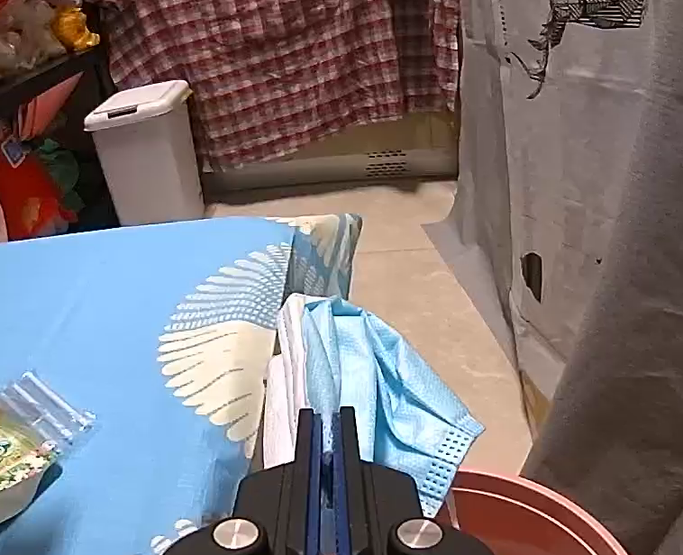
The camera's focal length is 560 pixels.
which of point (222,205) and point (65,302) does the camera see from farther away
Answer:
Looks like point (222,205).
which of point (208,183) and point (361,295) does the camera see from farther away
Answer:
Looks like point (208,183).
which of point (412,270) and point (207,387) does the camera see from farther away
Answer:
Looks like point (412,270).
Is point (387,148) at less than 300 cm from the camera?
Answer:
yep
how far point (412,270) from point (361,295)
Answer:
Estimated: 12.1 cm.
what's the real distance point (207,387) to point (222,205)
Answer:
Close to 107.6 cm.
If I drew a straight line from point (387,148) to point (208,183), how long would it be?
Answer:
Around 47.3 cm.
